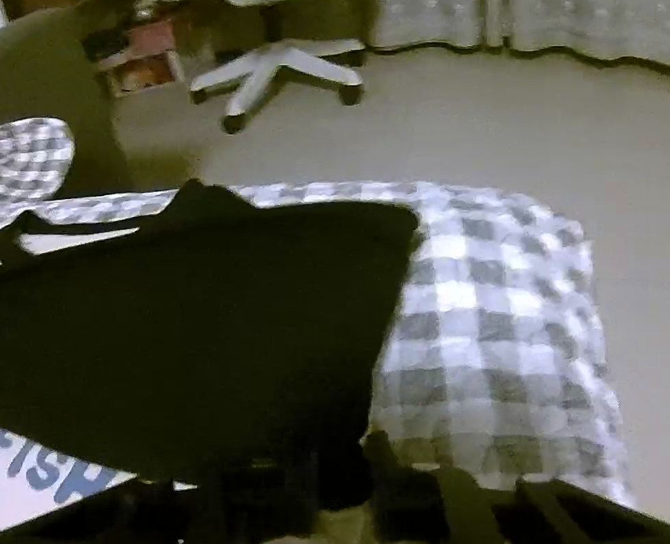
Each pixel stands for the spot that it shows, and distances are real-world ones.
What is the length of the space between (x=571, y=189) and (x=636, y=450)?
565 mm

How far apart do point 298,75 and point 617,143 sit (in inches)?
37.80

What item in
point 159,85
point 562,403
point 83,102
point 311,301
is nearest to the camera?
point 562,403

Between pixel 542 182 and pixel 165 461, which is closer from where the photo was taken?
pixel 165 461

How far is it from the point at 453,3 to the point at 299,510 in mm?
1652

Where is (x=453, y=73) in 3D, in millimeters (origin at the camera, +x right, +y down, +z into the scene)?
(343, -591, 1410)

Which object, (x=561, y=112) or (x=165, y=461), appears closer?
(x=165, y=461)

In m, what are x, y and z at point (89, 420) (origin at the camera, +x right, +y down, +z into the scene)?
(-0.100, 0.058, 0.186)

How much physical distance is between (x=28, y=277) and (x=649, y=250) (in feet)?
2.933

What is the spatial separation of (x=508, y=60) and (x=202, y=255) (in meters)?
1.512

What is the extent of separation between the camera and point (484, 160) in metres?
1.036

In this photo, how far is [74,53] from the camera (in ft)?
2.014

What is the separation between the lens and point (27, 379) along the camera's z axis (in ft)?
0.679

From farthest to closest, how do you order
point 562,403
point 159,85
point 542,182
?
point 159,85, point 542,182, point 562,403

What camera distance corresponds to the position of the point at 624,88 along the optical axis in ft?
4.188

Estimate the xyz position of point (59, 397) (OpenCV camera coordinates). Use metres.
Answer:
(-0.121, 0.052, 0.196)

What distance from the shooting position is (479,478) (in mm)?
157

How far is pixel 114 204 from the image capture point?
348 mm

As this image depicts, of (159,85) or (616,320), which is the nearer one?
(616,320)

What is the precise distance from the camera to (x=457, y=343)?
0.201 m

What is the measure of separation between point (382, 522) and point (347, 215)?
17.6cm

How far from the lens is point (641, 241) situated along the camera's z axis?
797 mm

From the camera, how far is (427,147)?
1.103 m
